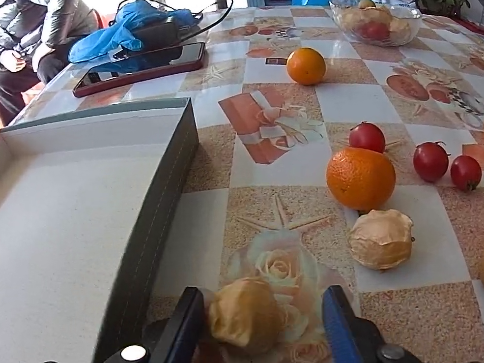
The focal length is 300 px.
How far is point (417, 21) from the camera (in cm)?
28.2
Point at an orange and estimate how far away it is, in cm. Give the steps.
Location: (360, 177)
Edges: (352, 208), (367, 149)
Size in the image = sqrt((367 - 352)**2 + (208 - 149)**2) = 61 px
Actual size ~ 3.0 cm
Distance from the camera = focal length * actual size / size in the image = 300 * 3.0 / 61 = 14.8 cm
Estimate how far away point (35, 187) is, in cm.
18.6
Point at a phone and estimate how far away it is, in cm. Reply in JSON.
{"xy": [177, 59], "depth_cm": 29.5}
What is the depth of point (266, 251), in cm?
14.3
